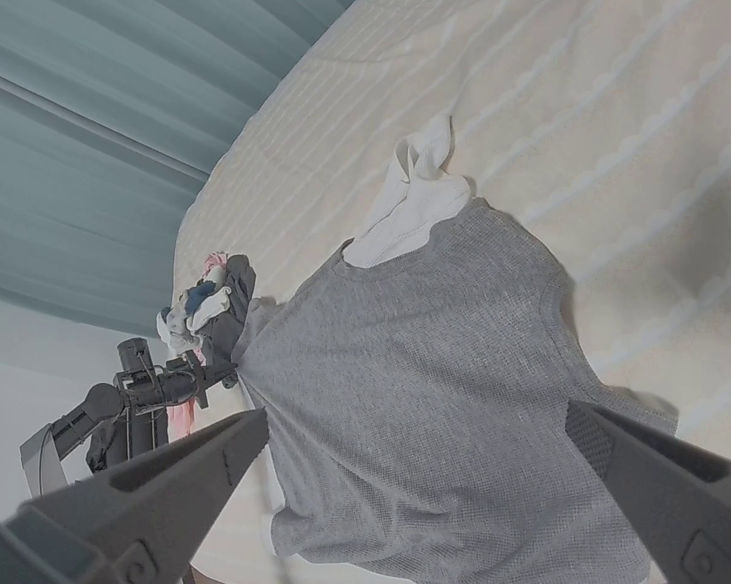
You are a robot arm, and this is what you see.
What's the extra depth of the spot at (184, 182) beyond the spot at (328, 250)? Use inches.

Approximately 37.8 inches.

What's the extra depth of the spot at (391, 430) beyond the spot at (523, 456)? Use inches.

Approximately 4.3 inches.

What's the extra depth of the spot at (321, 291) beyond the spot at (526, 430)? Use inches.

Approximately 9.7 inches.

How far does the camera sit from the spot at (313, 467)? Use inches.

About 17.3 inches from the camera.

